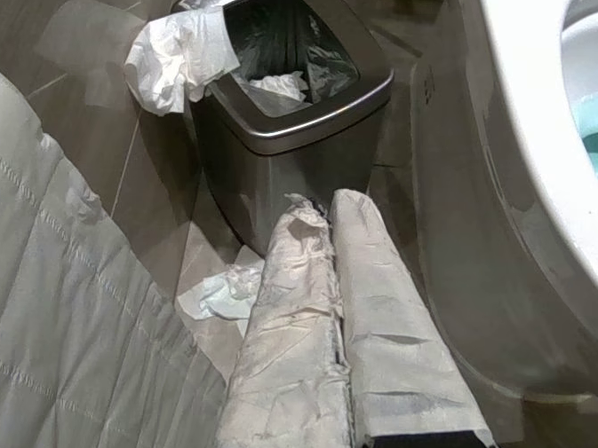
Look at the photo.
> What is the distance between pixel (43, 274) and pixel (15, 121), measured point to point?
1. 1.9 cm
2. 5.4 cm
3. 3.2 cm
2
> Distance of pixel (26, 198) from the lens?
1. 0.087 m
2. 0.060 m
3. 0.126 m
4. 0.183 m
4
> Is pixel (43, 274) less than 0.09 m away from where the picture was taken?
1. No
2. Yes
1
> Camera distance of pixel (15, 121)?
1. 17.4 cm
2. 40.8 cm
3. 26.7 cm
1
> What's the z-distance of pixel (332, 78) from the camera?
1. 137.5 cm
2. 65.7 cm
2
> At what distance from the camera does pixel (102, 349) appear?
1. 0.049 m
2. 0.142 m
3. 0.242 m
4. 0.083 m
3
